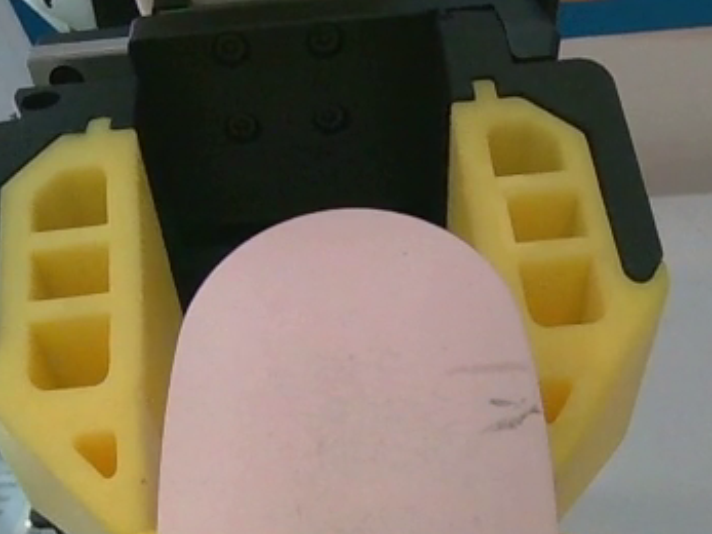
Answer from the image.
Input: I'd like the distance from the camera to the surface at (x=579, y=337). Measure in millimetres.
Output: About 103 mm
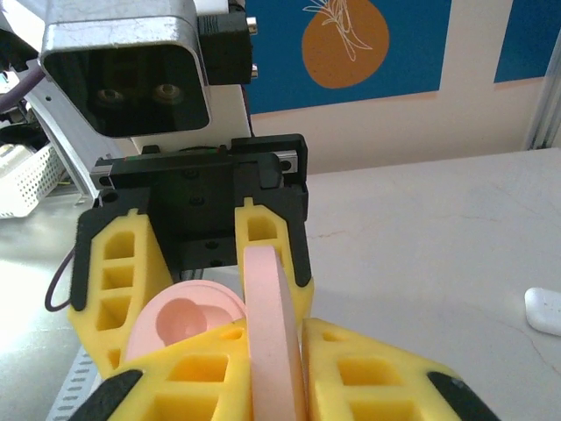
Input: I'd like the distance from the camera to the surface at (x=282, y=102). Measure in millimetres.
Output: About 696 mm
